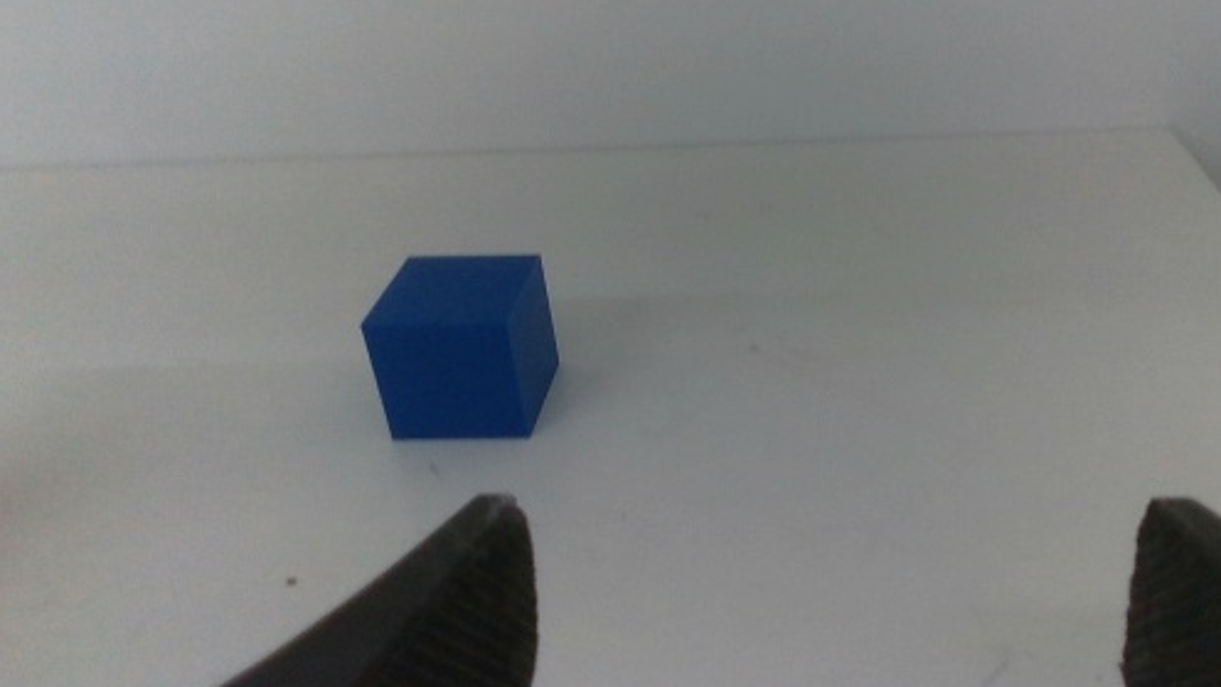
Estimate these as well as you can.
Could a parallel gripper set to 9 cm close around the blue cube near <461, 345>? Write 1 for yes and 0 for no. 1
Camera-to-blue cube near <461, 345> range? 39.1 cm
